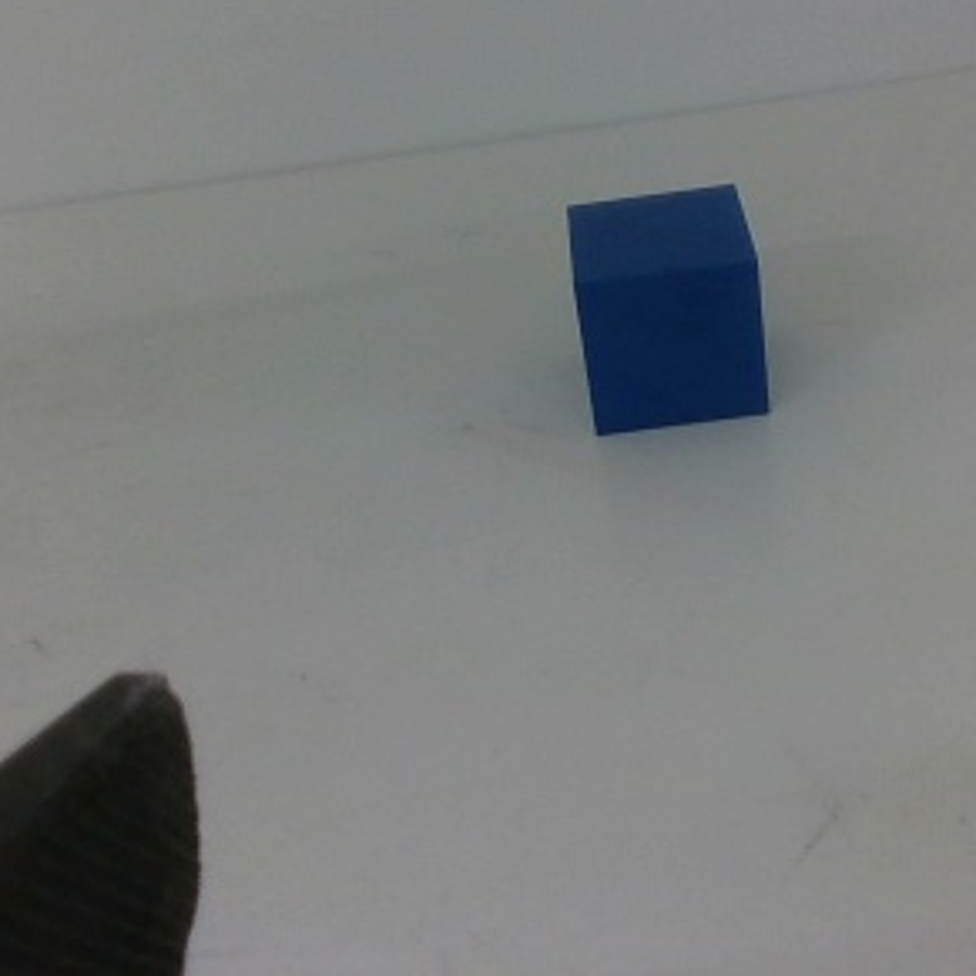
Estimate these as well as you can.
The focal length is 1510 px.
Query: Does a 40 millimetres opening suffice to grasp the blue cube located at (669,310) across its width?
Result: Nope
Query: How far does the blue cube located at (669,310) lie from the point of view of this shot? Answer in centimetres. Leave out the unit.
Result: 41.4
